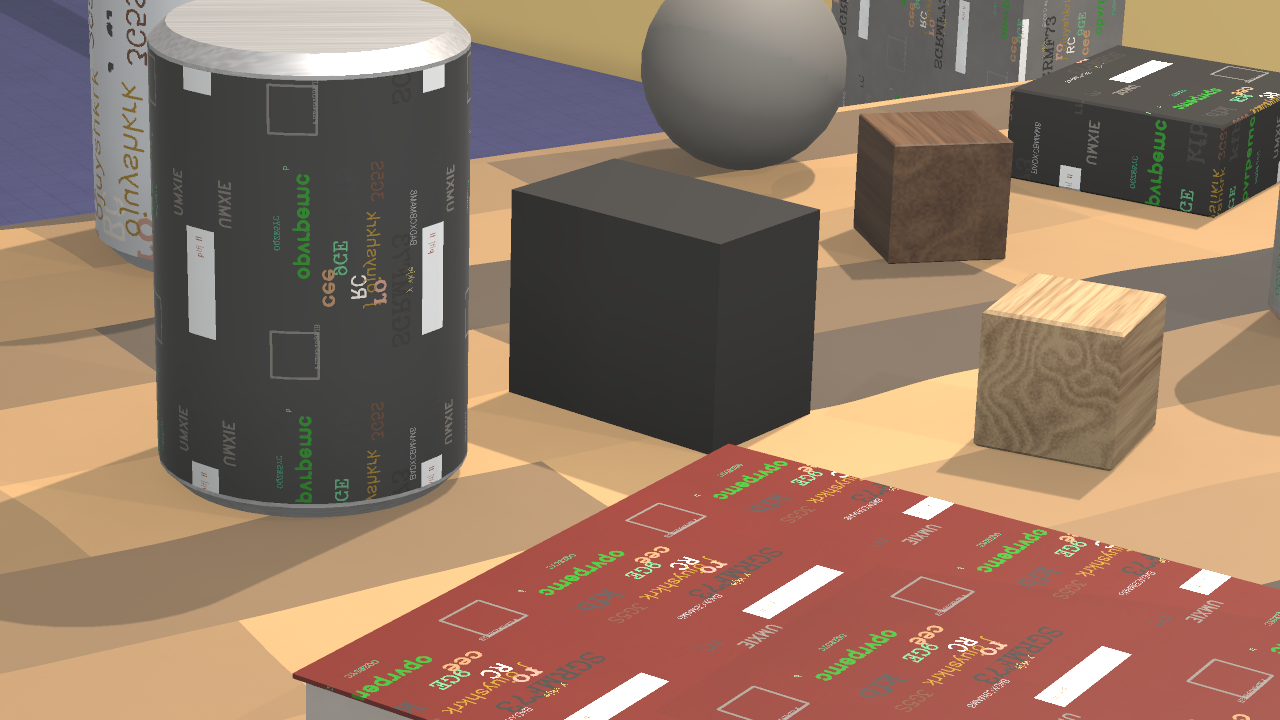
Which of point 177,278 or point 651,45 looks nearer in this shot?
point 177,278

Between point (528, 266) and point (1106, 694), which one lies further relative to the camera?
point (528, 266)

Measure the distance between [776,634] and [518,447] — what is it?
0.171 metres

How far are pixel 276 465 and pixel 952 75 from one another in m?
1.574

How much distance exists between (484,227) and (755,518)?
295 millimetres

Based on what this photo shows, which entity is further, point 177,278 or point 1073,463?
point 1073,463

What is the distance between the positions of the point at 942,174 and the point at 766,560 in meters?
0.291

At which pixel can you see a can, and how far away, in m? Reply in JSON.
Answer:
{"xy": [310, 251], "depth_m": 0.675}

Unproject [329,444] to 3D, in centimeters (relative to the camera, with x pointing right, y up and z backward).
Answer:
(-7.1, -1.9, -69.1)

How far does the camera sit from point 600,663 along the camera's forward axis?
1.886 ft

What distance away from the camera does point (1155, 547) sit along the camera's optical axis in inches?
27.50

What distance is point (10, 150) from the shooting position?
11.838 ft

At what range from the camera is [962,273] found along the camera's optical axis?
0.891 meters

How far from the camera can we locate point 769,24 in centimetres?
95.1

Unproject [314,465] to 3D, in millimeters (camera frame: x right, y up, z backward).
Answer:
(-74, -24, -693)

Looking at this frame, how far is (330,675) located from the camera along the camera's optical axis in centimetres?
56.6

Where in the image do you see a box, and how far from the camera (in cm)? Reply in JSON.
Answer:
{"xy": [1150, 130], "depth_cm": 95.5}

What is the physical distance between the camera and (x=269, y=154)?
66.8 cm

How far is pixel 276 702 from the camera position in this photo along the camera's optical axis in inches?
24.00
